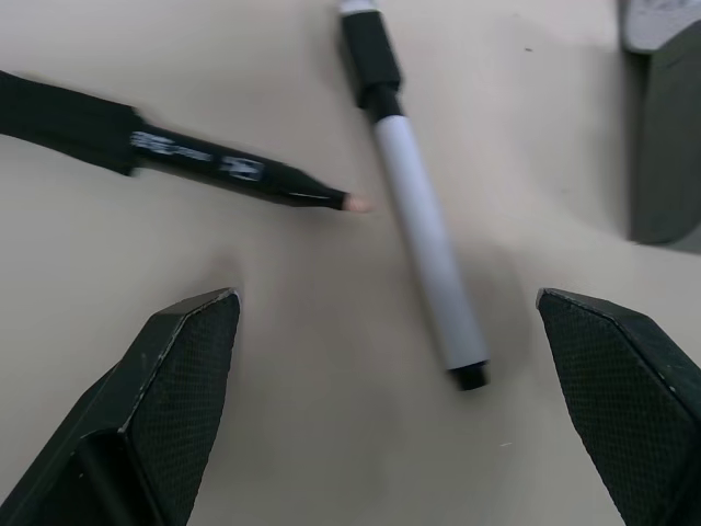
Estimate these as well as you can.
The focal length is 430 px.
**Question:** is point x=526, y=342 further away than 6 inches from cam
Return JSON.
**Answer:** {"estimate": false}

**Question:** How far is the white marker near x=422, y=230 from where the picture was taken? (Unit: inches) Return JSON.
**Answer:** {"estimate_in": 4.2}

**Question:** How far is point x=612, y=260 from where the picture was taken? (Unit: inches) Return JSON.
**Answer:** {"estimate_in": 4.5}

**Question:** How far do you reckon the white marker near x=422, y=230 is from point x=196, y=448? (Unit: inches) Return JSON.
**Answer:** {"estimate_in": 2.7}

